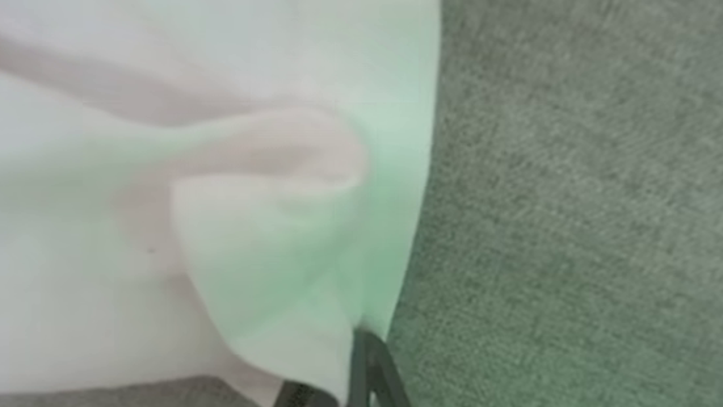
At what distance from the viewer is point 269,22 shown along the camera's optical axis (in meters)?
0.081

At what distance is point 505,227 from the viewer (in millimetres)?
92

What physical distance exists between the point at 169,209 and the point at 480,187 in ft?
0.139

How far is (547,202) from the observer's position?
0.092 meters

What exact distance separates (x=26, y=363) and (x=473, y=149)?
6.8 cm

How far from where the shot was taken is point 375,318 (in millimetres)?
90

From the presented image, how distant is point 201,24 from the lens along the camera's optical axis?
0.081 meters

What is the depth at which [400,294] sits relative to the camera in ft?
0.303

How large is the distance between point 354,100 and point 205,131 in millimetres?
19

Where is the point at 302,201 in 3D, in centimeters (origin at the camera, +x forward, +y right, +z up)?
(8.4, -0.8, 0.0)

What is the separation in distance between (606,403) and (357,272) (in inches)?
1.68

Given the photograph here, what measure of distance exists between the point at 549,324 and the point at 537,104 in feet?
0.103

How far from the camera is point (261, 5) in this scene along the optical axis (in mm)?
81

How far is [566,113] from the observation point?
90 millimetres

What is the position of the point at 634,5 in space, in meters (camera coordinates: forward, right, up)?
(0.089, 0.036, 0.026)

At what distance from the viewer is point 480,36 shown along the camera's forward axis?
89mm

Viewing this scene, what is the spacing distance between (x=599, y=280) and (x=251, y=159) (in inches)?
2.04

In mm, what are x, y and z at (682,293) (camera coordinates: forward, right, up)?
(94, 46, -13)
